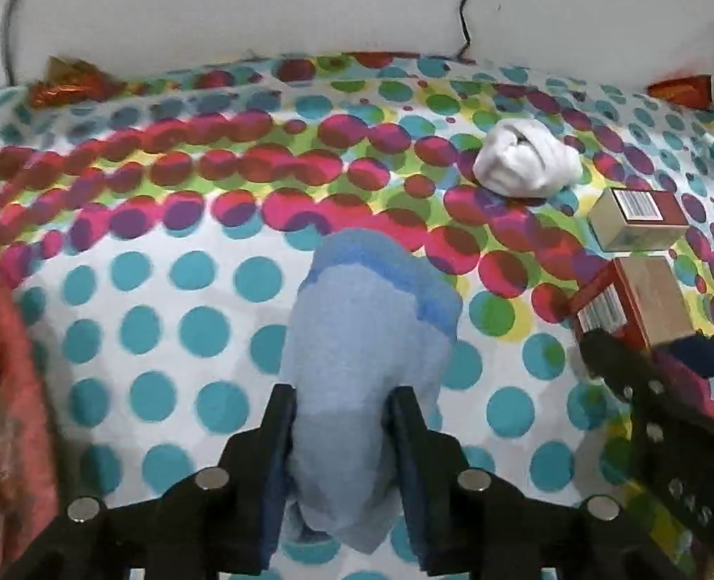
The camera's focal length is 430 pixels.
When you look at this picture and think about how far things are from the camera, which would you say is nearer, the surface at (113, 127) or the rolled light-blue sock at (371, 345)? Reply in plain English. The rolled light-blue sock at (371, 345) is closer to the camera.
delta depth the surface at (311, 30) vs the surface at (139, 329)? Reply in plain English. By about 8.5 centimeters.
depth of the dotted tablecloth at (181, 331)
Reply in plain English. It's 19.0 centimeters away.
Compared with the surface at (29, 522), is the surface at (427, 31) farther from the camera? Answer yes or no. yes
